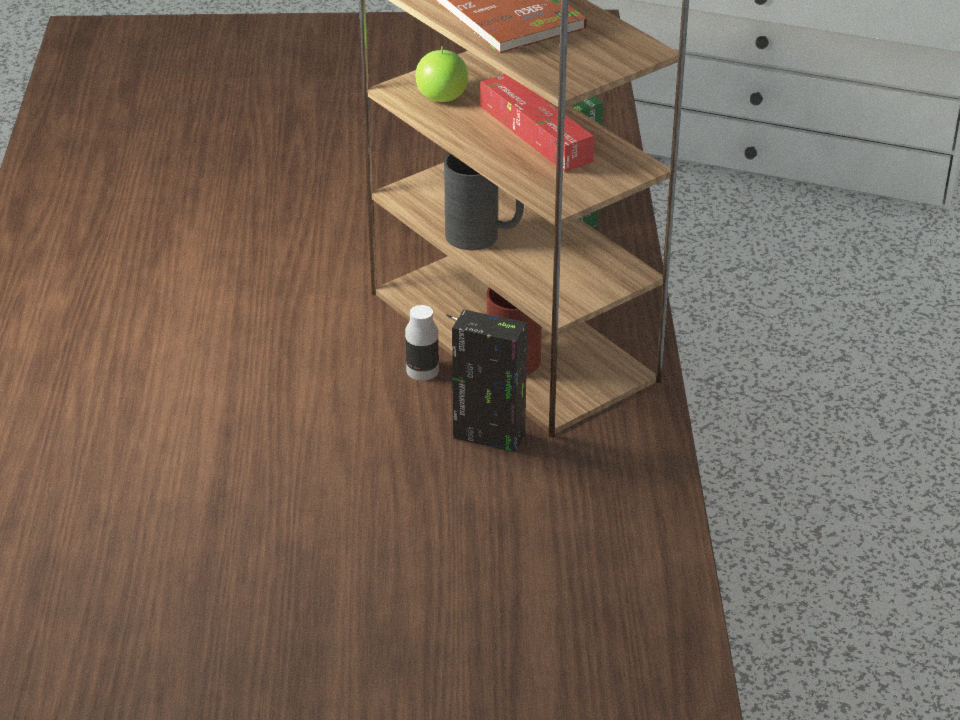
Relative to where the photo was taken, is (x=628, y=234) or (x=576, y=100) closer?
(x=576, y=100)

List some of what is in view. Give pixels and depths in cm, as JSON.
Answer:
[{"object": "box", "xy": [535, 121], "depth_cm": 232.5}]

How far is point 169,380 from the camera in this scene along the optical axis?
8.233 feet

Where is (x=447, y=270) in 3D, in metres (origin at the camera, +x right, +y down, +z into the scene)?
(-0.046, -0.127, 2.693)

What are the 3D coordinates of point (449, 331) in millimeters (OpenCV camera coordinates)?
(-41, -39, 2579)

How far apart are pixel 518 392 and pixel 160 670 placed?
0.558 meters

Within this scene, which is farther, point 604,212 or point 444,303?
point 604,212

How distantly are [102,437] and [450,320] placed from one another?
1.640 ft

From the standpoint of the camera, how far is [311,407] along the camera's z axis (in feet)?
8.087

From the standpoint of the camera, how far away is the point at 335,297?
2.657m

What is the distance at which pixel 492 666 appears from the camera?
2.106m

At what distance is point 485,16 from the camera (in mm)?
2253

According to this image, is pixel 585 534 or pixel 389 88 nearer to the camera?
pixel 585 534

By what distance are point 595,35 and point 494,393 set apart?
453 millimetres

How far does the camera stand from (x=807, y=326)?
12.198ft

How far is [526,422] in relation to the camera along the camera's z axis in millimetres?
2441

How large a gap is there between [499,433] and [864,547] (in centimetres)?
107.3

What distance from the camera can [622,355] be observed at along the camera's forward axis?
2.537 metres
